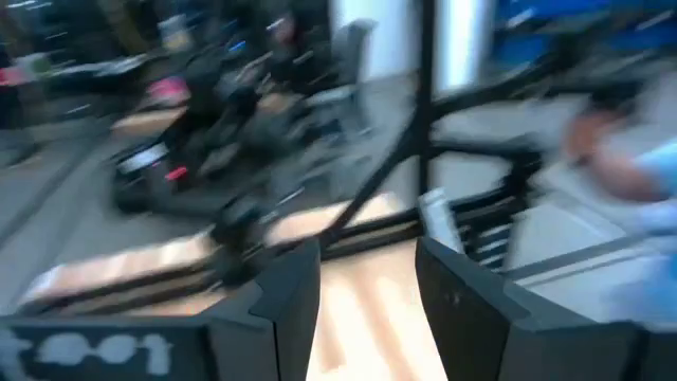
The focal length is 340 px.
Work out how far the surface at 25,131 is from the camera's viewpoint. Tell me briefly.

Somewhere near 331 centimeters.

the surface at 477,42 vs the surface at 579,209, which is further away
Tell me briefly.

Probably the surface at 477,42.

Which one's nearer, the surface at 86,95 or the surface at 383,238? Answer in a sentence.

That's the surface at 383,238.

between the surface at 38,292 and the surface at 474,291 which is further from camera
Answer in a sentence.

The surface at 38,292 is more distant.

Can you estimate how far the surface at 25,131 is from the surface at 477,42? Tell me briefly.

Estimated: 483 centimeters.

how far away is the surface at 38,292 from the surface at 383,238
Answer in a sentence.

I'd say 66 centimeters.

